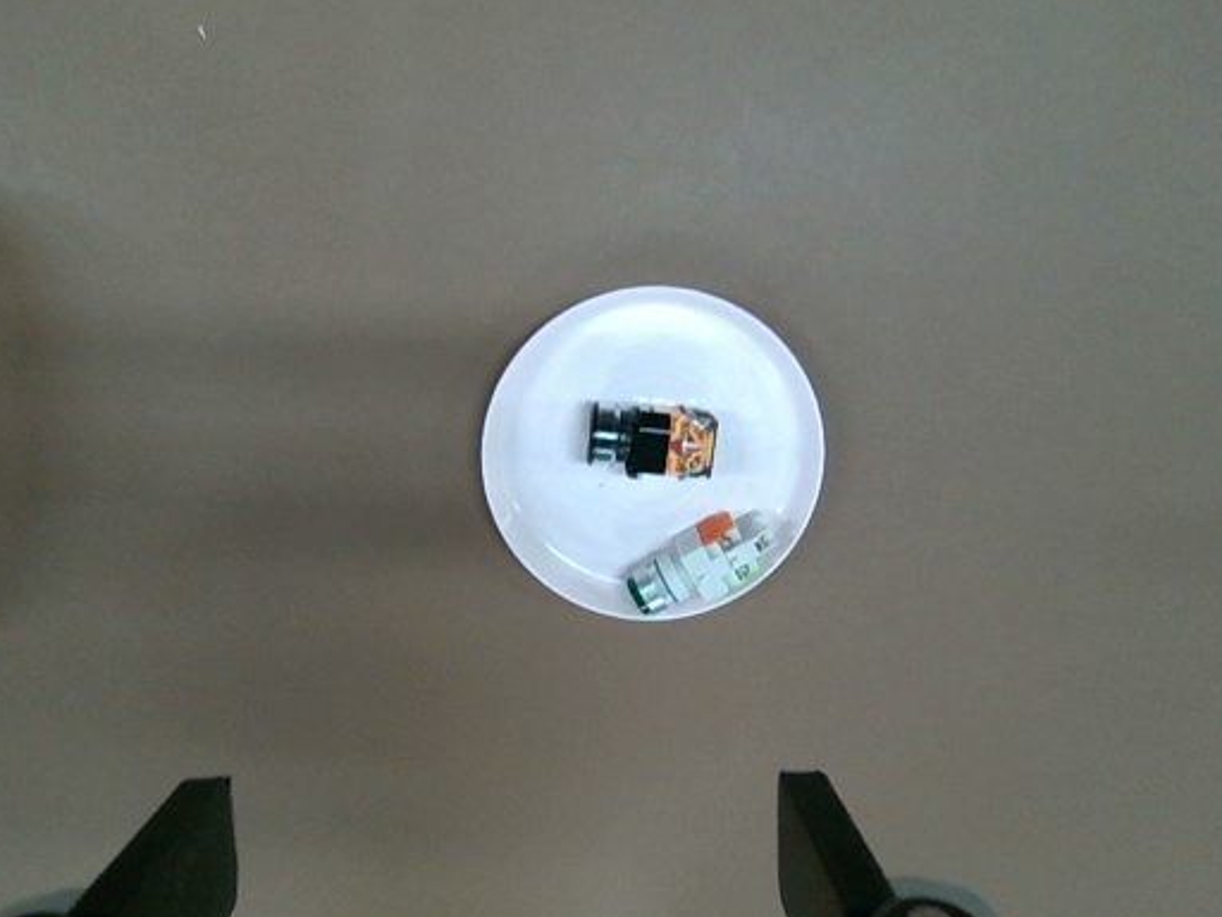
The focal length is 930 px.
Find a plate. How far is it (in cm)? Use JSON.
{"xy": [578, 521], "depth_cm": 52.3}
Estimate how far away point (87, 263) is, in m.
0.499
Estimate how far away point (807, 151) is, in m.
0.478
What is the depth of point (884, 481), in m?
0.515
